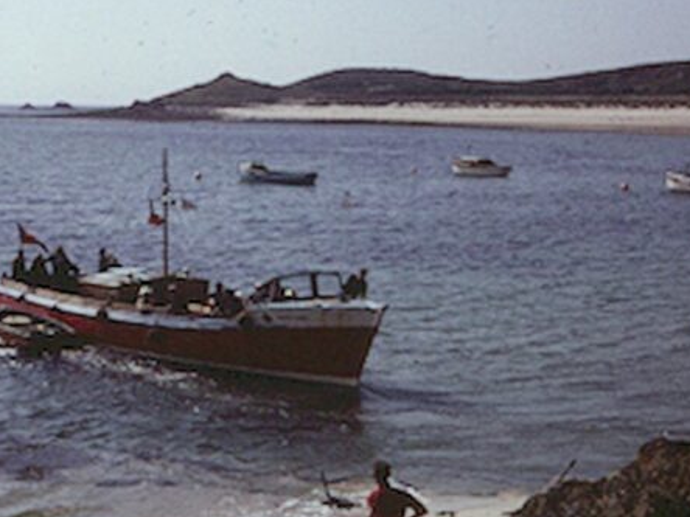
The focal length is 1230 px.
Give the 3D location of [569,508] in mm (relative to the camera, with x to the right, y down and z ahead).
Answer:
(2352, 2626, 12947)

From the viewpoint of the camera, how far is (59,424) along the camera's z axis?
23.2m

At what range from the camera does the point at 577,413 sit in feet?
79.7

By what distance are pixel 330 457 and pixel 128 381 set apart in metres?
7.34

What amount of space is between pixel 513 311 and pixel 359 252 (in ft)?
51.6

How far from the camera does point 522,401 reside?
25.4 m

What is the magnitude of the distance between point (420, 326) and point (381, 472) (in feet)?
75.9

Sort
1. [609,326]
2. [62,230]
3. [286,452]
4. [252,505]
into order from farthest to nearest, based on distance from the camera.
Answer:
[62,230], [609,326], [286,452], [252,505]

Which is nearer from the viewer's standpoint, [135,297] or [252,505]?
[252,505]

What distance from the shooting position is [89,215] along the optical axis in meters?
66.2

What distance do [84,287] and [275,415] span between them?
861cm

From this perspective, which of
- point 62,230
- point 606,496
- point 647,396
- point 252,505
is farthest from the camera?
point 62,230

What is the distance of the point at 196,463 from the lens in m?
20.8

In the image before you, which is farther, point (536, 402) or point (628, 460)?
point (536, 402)

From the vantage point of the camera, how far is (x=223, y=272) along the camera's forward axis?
4480 cm

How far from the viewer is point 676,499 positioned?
39.2 feet

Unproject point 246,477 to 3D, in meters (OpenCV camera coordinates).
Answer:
(-1.62, 3.60, 19.96)

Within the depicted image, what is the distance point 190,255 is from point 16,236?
9888 mm

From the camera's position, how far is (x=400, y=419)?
2411cm

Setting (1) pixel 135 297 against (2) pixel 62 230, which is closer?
(1) pixel 135 297

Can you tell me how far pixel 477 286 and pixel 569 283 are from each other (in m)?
3.36

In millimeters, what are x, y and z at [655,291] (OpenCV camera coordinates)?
(10159, 1092, 41098)

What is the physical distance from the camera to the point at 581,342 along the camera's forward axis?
3178 centimetres
